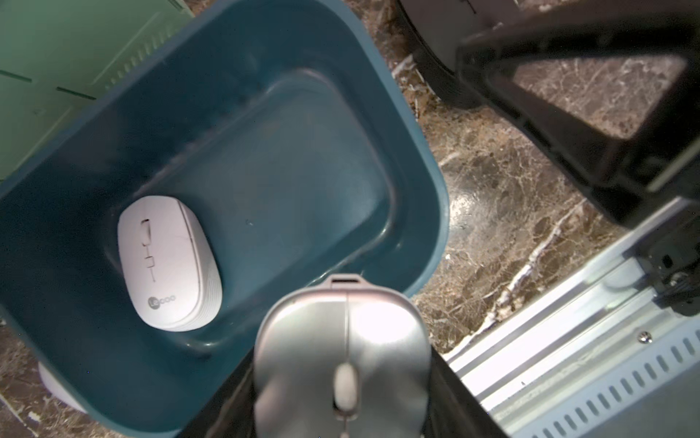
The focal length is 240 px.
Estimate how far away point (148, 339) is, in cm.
19.2
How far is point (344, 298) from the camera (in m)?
0.071
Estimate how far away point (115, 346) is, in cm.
17.4
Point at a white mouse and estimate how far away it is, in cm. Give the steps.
Location: (168, 263)
Edge pixels: (148, 196), (187, 330)
Size in the image = √((187 - 148)² + (330 - 196)²) = 140 px
Physical size ≈ 9.6 cm
Depth = focal length · physical size / size in the image = 240 · 9.6 / 140 = 16.5 cm
